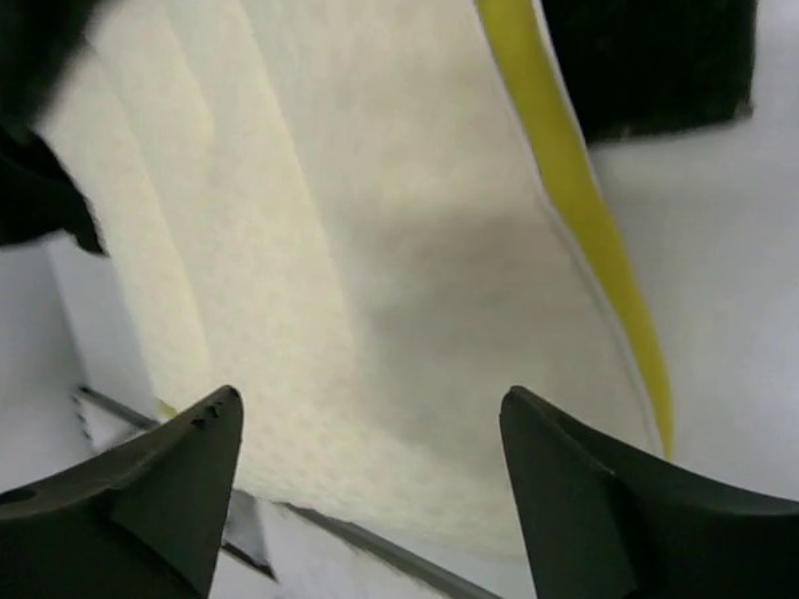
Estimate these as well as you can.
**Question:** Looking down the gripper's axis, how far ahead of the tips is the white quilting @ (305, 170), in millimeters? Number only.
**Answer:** 129

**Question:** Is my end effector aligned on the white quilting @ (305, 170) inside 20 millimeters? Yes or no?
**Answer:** no

